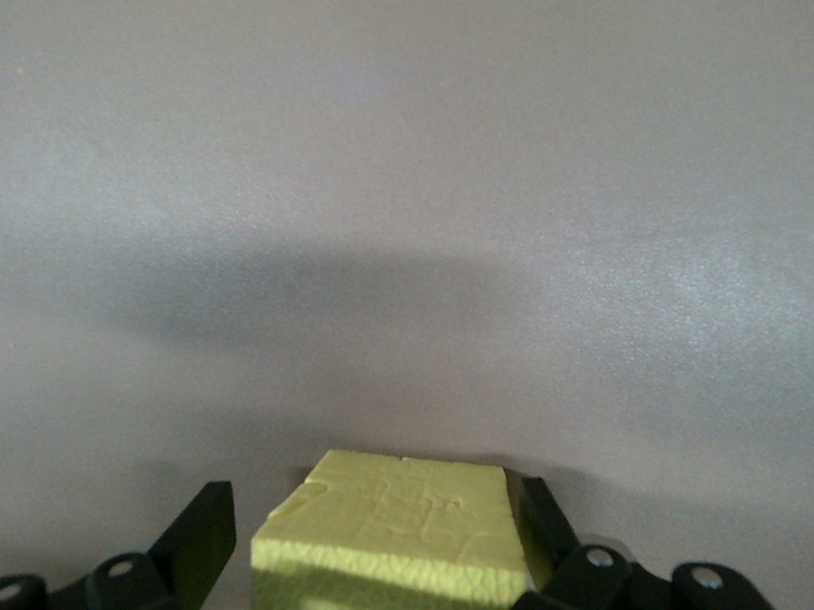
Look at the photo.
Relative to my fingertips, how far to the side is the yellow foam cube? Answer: 0.4 cm to the right
